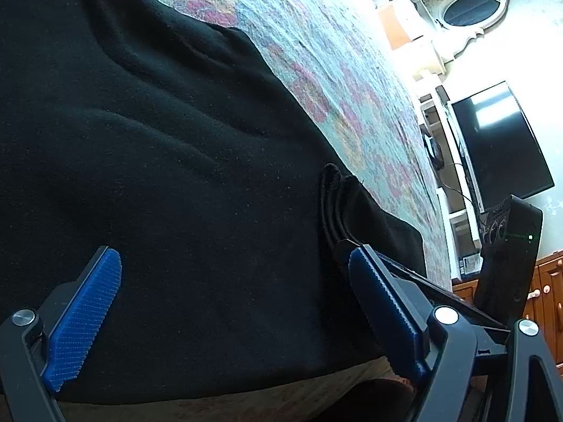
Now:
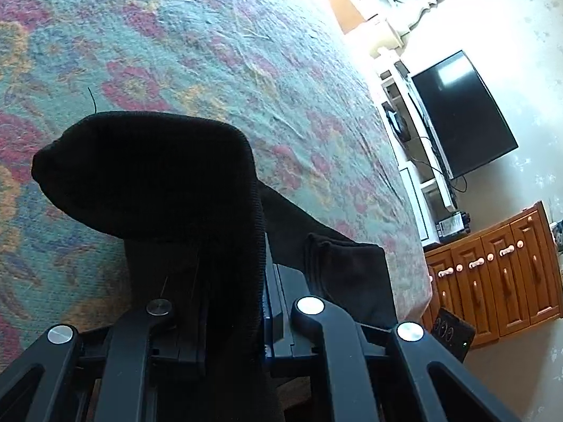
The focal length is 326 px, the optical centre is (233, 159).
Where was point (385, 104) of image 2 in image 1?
[422, 126]
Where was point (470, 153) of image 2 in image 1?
[503, 188]
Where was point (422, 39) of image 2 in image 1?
[466, 68]
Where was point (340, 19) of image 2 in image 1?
[388, 37]
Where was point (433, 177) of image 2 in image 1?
[463, 207]
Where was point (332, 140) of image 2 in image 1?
[368, 106]
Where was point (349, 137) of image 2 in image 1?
[386, 117]
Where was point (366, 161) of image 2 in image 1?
[403, 150]
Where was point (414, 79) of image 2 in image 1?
[454, 106]
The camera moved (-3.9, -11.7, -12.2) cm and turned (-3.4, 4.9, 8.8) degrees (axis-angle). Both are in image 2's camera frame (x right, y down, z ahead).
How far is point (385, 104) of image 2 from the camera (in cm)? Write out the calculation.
Match in image 1: (422, 126)
Lens distortion: too large to triangulate
Depth ~ 207.1 cm
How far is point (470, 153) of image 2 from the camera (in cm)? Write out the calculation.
Match in image 1: (503, 188)
Lens distortion: too large to triangulate
Depth ~ 164.5 cm
